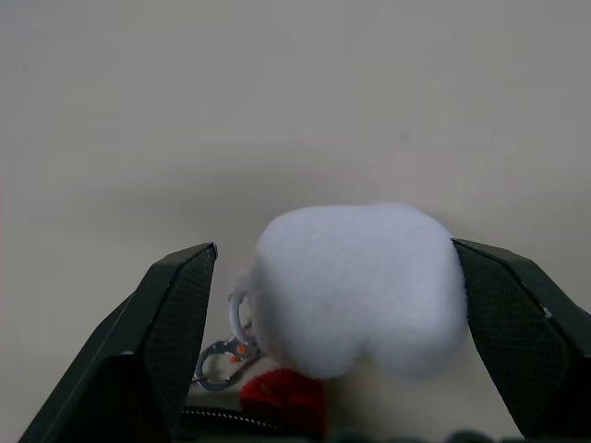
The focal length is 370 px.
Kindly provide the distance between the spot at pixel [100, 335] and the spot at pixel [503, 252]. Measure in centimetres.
8.4
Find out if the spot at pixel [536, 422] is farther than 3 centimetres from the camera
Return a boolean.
true
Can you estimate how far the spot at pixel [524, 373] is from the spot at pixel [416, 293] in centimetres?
2.6
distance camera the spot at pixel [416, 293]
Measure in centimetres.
8.6
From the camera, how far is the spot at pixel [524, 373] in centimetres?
6.9
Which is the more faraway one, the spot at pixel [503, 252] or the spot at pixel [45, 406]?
spot at pixel [503, 252]
